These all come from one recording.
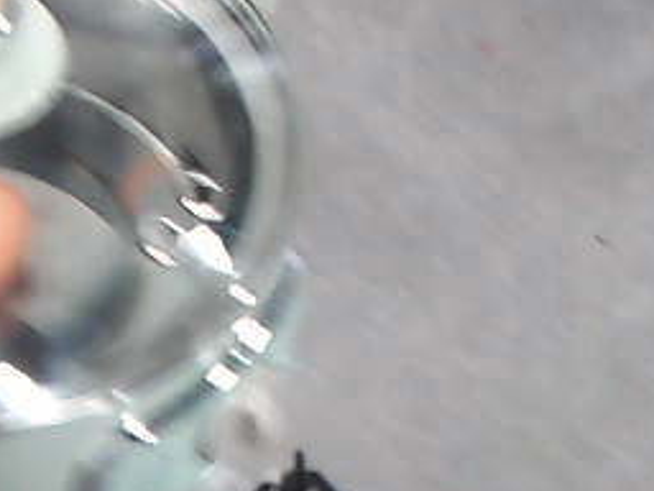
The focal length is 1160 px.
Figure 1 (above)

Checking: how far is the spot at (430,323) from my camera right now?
Estimated at 55.6cm.
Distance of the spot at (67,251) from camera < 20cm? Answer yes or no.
No.
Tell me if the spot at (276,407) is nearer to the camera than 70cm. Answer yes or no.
Yes.
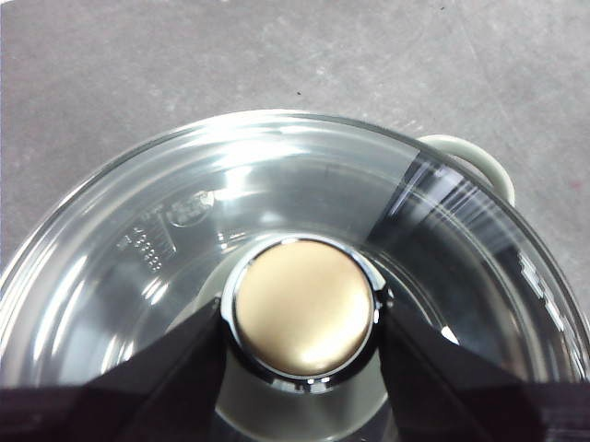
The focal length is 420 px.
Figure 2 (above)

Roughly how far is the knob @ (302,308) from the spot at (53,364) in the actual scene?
Close to 12.3cm.
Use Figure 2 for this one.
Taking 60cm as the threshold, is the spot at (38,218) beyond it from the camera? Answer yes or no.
No.
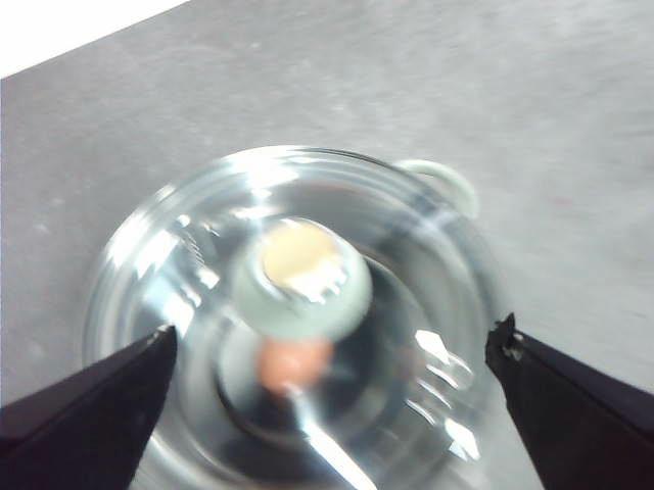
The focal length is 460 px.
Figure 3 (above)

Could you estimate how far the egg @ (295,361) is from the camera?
Approximately 33.0cm.
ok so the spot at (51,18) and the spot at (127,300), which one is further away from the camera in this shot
That would be the spot at (51,18).
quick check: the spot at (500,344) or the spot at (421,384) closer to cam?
The spot at (500,344), by the look of it.
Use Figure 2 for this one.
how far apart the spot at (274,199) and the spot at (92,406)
Best guess: 14.5cm.
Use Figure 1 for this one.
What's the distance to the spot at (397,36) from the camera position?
It's roughly 65.6cm from the lens.
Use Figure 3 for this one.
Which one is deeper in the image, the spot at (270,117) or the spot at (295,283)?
That's the spot at (270,117).
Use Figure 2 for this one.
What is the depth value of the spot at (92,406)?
Around 5.8cm.
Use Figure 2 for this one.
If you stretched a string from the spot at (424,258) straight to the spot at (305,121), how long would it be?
Straight line: 8.3cm.
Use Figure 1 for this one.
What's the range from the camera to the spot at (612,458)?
I'd say 53.5cm.
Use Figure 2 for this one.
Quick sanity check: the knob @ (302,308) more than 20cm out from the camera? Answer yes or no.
No.
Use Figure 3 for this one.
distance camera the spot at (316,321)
Roughly 23.7cm.
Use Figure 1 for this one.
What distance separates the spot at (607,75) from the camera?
That's 67.4cm.
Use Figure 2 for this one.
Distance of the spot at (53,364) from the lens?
I'd estimate 16.8cm.
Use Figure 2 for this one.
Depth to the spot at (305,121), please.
It's about 19.1cm away.
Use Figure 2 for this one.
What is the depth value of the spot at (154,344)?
It's 9.6cm away.
